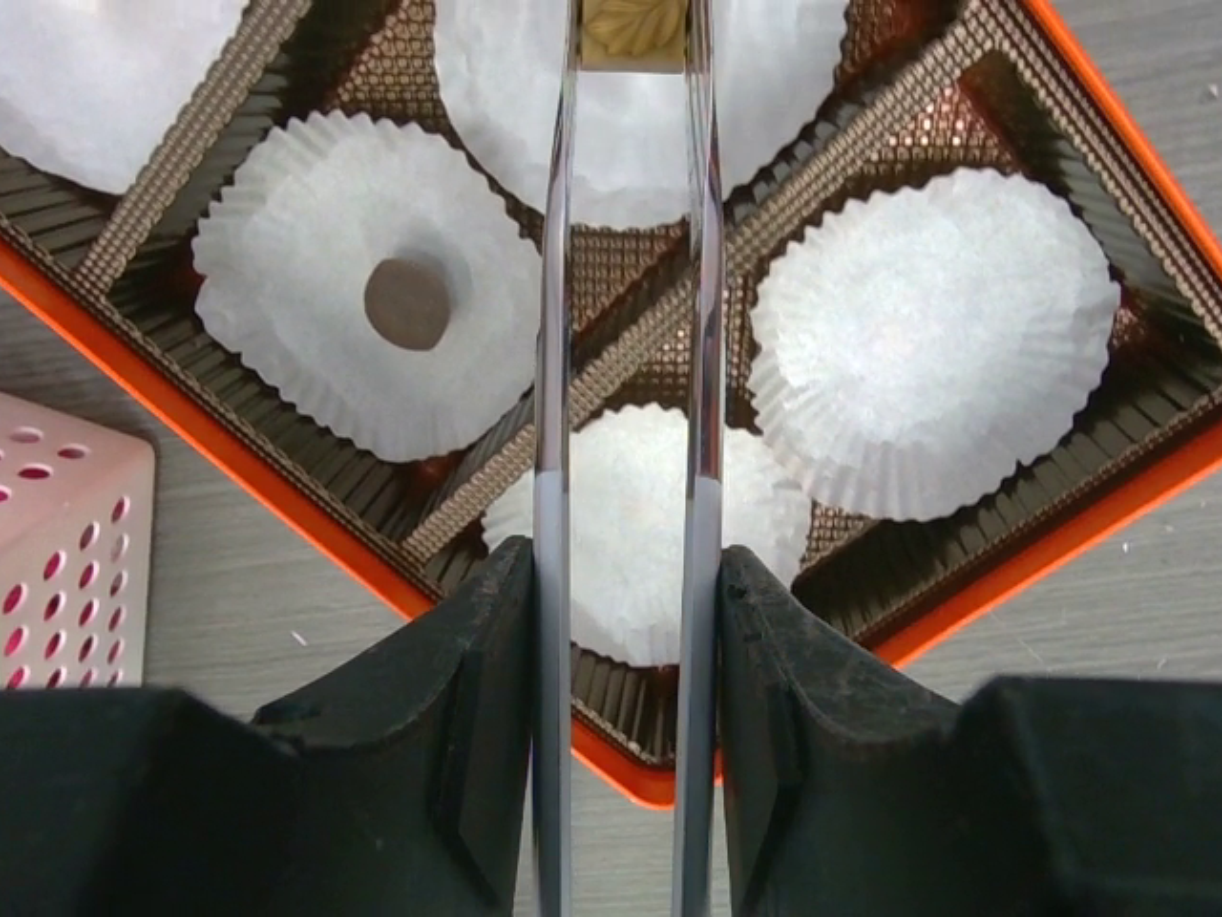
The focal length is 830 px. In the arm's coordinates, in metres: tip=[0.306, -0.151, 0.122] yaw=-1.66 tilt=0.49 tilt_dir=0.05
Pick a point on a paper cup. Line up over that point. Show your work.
Paper cup: at (930, 316)
Where the gripper would land: (650, 413)
Gap right in the picture ~ 0.075 m
Gap up in the picture ~ 0.026 m
Picture right, in the arm's axes = (cos(yaw), sin(yaw)) = (cos(-1.66), sin(-1.66)) = (-0.089, -0.996)
Picture up, in the arm's axes = (-sin(yaw), cos(yaw)) = (0.996, -0.089)
Move = gap right * picture right + gap up * picture up = 0.075 * (-0.089, -0.996) + 0.026 * (0.996, -0.089) = (0.019, -0.077) m
Goal = tip + move = (0.306, -0.151) + (0.019, -0.077) = (0.325, -0.228) m
Distance to move = sqrt(0.019**2 + (-0.077)**2) = 0.079 m
Lined up to begin with (within 0.02 m)? 0.079 >= 0.02, so no
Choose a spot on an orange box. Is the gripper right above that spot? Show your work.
Orange box: at (930, 81)
Where the gripper would land: (650, 413)
Gap right in the picture ~ 0.058 m
Gap up in the picture ~ 0.082 m
Picture right, in the arm's axes = (cos(yaw), sin(yaw)) = (cos(-1.66), sin(-1.66)) = (-0.089, -0.996)
Picture up, in the arm's axes = (-sin(yaw), cos(yaw)) = (0.996, -0.089)
Move = gap right * picture right + gap up * picture up = 0.058 * (-0.089, -0.996) + 0.082 * (0.996, -0.089) = (0.077, -0.065) m
Goal = tip + move = (0.306, -0.151) + (0.077, -0.065) = (0.383, -0.216) m
Distance to move = sqrt(0.077**2 + (-0.065)**2) = 0.101 m
Lined up (within 0.02 m)? 0.101 >= 0.02, so no
